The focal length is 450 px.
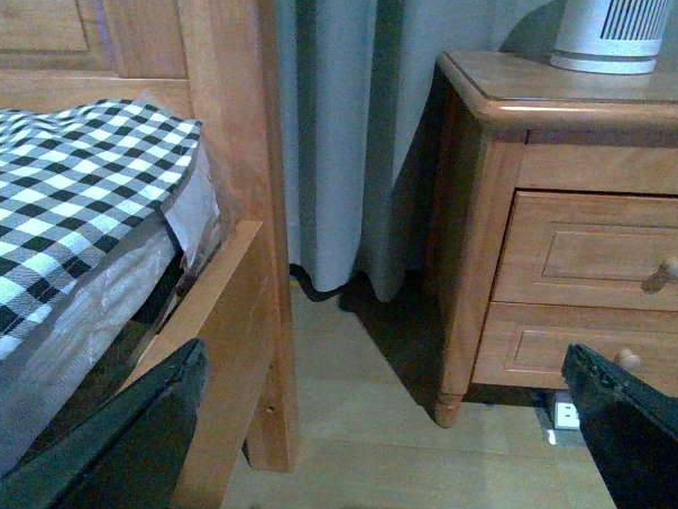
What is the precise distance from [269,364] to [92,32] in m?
0.329

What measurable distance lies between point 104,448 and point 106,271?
0.200 meters

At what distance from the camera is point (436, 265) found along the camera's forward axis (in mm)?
819

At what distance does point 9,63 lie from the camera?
372 millimetres

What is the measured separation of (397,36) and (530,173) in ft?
1.216

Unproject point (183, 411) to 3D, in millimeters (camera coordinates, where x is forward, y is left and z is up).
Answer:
(90, 31, -32)

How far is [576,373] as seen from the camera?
0.317ft

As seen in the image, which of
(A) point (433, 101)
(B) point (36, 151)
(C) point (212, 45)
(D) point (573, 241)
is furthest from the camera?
(A) point (433, 101)

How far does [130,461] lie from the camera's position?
7.2cm

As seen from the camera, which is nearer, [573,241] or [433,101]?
[573,241]

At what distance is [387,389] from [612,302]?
0.382 metres

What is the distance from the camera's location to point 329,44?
692 millimetres

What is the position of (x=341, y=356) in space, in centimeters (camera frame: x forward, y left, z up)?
(82.4, -0.5, -18.9)

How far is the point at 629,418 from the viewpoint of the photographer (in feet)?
0.262

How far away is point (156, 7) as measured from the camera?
13.23 inches

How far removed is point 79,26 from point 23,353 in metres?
0.280

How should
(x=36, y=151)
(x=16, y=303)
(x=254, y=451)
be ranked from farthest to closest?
1. (x=254, y=451)
2. (x=36, y=151)
3. (x=16, y=303)

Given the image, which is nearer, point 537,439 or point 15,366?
point 15,366

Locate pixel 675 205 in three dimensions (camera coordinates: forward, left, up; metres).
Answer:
(0.446, -0.340, 0.050)

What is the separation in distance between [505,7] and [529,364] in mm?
542

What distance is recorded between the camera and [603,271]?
0.491m

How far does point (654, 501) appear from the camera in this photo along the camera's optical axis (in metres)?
0.075
